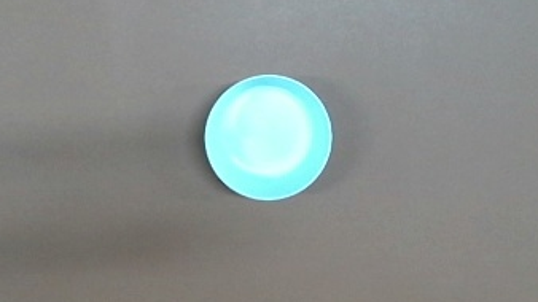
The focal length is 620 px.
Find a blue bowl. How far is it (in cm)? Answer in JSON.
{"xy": [269, 126], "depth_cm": 61.2}
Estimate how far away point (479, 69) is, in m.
0.610
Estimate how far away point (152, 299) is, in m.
0.665
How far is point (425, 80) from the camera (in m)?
0.613
